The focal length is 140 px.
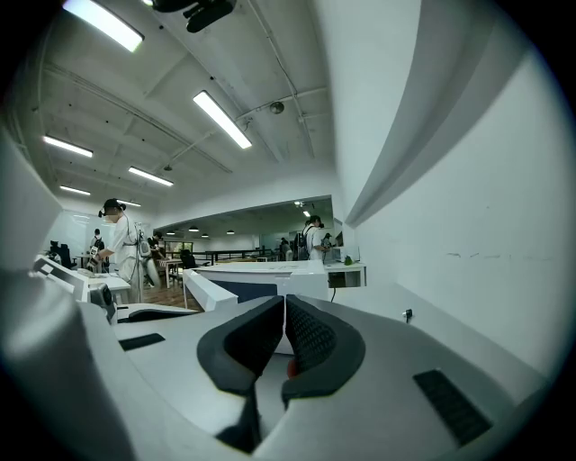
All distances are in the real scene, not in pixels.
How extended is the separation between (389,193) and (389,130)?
55.2cm

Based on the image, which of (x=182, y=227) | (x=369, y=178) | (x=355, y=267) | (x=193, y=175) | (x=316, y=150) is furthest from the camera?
(x=182, y=227)

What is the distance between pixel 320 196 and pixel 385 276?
2108 millimetres

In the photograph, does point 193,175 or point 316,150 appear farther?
point 193,175

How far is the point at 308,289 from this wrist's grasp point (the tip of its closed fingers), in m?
0.20

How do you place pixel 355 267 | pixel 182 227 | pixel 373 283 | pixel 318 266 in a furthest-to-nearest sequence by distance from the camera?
pixel 182 227
pixel 355 267
pixel 373 283
pixel 318 266

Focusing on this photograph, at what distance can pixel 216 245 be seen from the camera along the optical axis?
5123mm

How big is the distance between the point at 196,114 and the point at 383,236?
3.26 meters

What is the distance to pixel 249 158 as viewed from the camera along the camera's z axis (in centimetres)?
313.5

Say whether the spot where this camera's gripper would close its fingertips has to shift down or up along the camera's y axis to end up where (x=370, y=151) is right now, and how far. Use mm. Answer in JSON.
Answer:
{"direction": "up", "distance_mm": 497}

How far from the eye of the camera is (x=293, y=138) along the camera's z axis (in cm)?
244.0

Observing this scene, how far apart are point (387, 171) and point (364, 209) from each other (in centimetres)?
87.7

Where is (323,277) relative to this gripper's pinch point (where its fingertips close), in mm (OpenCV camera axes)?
(84, 53, 170)

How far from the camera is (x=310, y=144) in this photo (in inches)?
95.10

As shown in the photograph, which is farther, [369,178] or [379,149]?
[369,178]

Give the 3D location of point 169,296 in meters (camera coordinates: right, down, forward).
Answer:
(-2.508, 1.460, 2.178)

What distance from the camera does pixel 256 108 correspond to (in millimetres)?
1517

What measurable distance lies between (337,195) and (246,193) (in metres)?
2.22

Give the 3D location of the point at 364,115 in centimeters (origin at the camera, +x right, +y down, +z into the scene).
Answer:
(43.5, -63.3, 57.4)

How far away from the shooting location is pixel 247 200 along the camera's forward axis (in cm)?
334.7

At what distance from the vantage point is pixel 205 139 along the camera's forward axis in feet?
7.60

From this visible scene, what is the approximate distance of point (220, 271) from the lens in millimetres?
355

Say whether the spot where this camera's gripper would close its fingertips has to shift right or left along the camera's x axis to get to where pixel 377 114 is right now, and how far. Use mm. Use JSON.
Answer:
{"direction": "right", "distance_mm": 413}

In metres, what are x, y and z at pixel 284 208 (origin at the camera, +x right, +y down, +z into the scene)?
(-0.096, -0.714, 4.872)

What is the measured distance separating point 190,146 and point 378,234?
3152 millimetres

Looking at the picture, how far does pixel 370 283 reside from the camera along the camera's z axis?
1458 millimetres

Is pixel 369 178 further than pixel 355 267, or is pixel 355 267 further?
pixel 355 267
